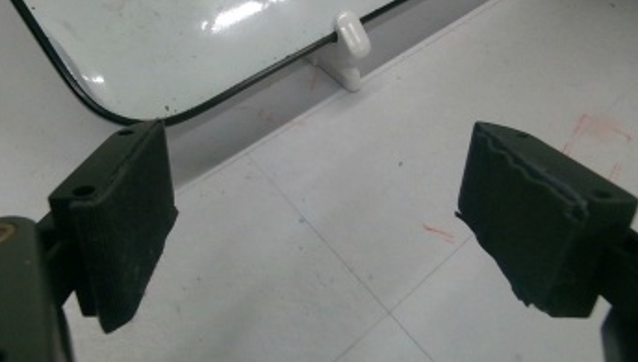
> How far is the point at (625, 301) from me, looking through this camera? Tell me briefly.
Somewhere near 7.3 cm.
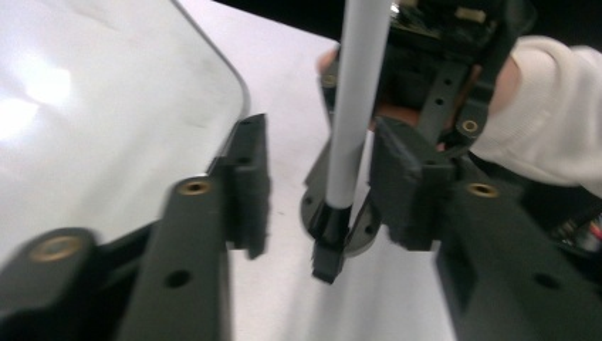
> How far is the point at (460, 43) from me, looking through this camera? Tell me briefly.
Somewhere near 12.4 cm.
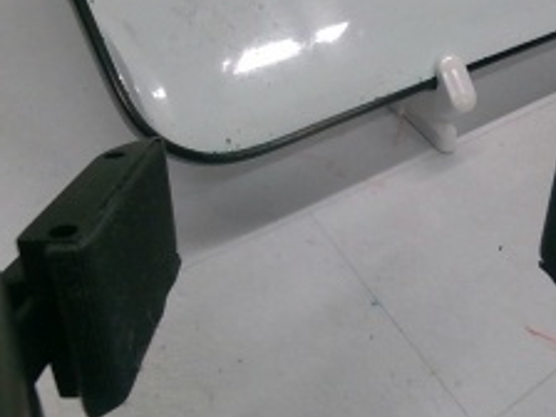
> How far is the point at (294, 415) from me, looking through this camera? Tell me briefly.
Somewhere near 15.0 cm.
